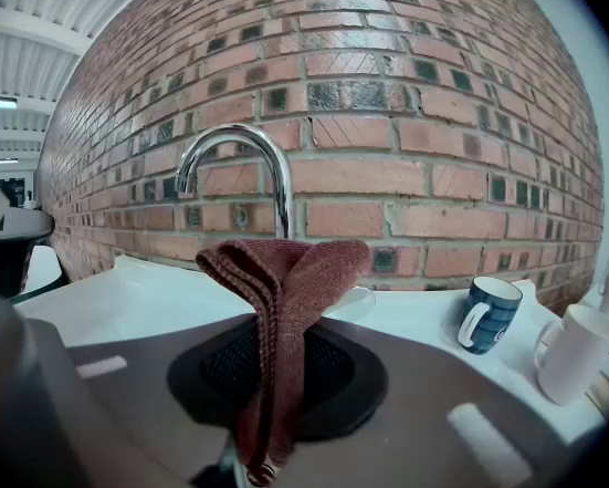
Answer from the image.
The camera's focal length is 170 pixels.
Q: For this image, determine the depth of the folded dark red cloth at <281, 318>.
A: 0.08 metres
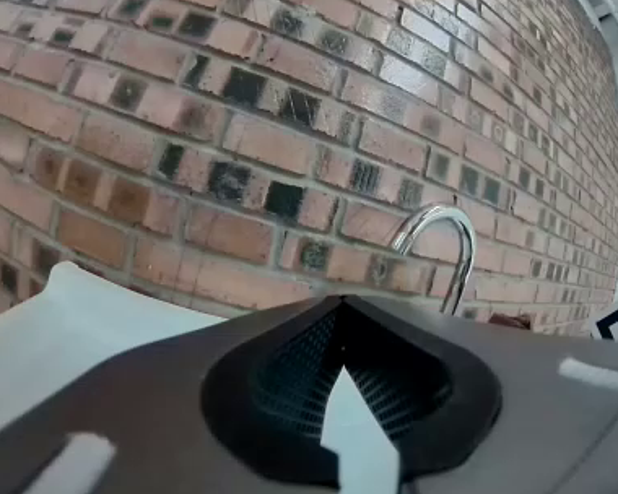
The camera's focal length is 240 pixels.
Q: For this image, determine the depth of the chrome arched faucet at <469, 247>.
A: 0.29 metres
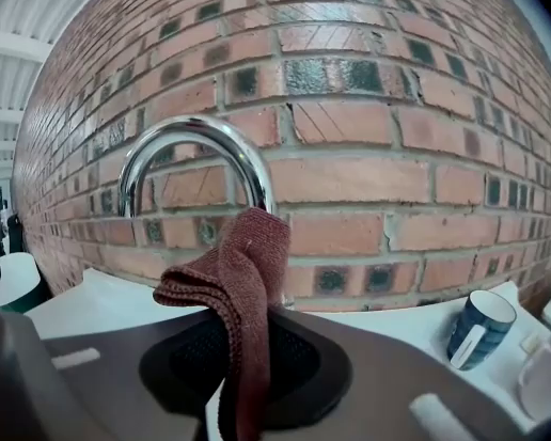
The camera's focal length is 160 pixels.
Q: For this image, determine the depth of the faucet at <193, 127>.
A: 0.09 metres
